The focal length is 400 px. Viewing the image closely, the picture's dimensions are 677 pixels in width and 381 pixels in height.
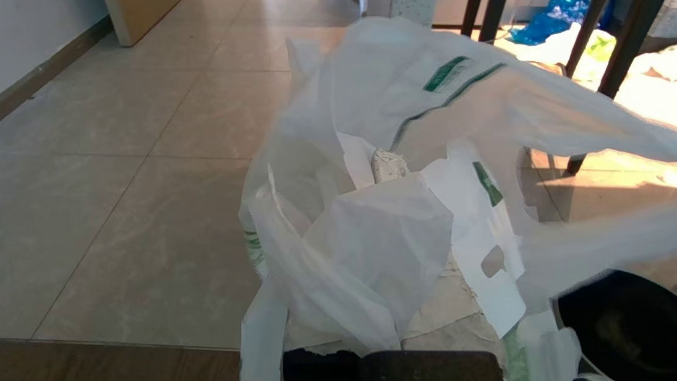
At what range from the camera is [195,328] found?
82.8cm

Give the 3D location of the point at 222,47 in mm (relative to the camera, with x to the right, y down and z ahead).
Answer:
(-555, -682, 1890)

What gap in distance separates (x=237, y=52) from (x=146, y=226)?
1092 millimetres

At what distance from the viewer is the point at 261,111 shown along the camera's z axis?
146.4 centimetres

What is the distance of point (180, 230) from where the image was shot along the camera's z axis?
102.7 cm

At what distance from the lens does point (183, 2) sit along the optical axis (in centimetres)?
237.7

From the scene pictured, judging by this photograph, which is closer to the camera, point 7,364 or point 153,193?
point 7,364

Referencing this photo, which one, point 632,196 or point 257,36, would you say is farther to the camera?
point 257,36

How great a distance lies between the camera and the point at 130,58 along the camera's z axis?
5.859 feet

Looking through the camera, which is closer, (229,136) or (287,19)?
(229,136)

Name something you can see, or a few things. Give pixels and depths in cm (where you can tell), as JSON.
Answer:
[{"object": "steel bin", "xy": [635, 326], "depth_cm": 61.2}, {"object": "trash bag", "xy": [394, 226]}]

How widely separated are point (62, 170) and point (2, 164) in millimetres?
196

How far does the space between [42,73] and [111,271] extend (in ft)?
3.702

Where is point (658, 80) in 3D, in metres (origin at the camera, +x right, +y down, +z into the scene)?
(1.382, -0.478, 1.733)

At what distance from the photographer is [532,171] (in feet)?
4.055

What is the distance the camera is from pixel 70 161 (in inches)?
48.25

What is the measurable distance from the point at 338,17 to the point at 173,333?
6.286 feet

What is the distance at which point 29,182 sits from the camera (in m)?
1.147
